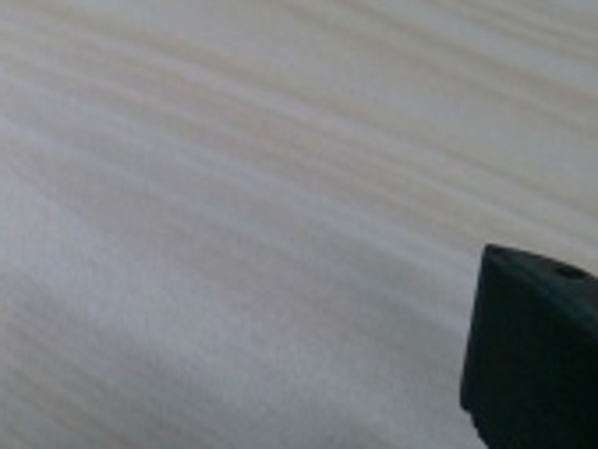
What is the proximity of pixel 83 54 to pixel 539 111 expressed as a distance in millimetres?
95

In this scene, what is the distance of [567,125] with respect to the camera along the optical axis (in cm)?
16.9

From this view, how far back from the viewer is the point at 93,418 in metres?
0.123

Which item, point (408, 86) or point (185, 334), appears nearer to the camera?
point (185, 334)

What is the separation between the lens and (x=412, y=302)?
0.143m

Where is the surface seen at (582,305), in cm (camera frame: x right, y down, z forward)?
(2.8, 0.8, 8.5)

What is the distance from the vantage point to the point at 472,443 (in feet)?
0.434

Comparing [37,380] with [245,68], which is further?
[245,68]

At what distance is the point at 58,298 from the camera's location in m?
0.132

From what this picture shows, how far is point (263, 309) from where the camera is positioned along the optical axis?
0.452ft

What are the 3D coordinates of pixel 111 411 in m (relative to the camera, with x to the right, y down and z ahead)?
(-0.031, 0.031, 0.124)

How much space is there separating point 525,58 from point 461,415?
8.2 centimetres

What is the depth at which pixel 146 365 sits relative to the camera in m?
0.129

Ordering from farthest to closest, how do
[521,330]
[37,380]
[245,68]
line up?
1. [245,68]
2. [37,380]
3. [521,330]

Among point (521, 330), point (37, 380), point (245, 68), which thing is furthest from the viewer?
point (245, 68)

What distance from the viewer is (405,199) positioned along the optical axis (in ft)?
0.506

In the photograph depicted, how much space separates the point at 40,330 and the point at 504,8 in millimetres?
124

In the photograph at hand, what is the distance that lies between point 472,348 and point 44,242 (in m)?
0.078

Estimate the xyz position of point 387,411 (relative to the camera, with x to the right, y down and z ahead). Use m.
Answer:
(0.014, 0.031, 0.132)

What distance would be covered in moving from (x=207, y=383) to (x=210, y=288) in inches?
0.70

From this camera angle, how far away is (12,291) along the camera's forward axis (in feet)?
0.431

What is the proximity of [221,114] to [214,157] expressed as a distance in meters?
0.011

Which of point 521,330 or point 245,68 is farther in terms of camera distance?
point 245,68
